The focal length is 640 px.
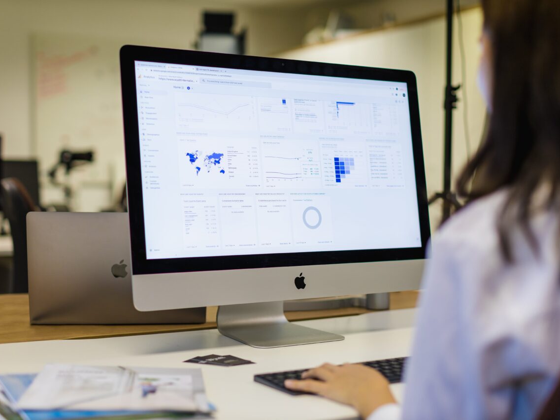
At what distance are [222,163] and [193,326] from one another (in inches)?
13.2

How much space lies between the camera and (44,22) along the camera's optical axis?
4.87 metres

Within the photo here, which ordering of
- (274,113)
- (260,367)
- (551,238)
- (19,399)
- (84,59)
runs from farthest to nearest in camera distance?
(84,59)
(274,113)
(260,367)
(19,399)
(551,238)

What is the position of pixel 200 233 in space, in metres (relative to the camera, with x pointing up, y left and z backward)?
(-0.04, 0.12, -0.95)

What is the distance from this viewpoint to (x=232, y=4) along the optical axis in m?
5.45

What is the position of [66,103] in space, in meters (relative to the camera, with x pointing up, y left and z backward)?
(0.82, 1.64, -4.90)

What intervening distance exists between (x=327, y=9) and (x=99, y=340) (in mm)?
4961

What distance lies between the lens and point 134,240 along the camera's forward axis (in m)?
0.90

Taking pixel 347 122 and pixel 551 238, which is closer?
pixel 551 238

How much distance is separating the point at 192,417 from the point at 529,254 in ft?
1.24

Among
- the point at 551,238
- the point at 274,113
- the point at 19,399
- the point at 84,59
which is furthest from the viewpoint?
the point at 84,59

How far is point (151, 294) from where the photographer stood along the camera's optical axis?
91 cm

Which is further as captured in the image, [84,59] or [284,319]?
[84,59]

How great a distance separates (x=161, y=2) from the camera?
5.25 m

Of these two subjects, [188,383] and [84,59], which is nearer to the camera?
[188,383]

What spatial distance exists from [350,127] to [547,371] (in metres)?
0.70

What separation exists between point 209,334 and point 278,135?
14.1 inches

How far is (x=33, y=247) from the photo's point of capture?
114 cm

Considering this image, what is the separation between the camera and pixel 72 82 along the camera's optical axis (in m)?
4.91

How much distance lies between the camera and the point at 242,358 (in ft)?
3.02

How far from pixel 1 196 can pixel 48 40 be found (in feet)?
6.71

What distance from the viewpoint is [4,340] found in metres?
1.04

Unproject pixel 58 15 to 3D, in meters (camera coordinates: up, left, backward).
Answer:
(1.50, 1.70, -4.92)
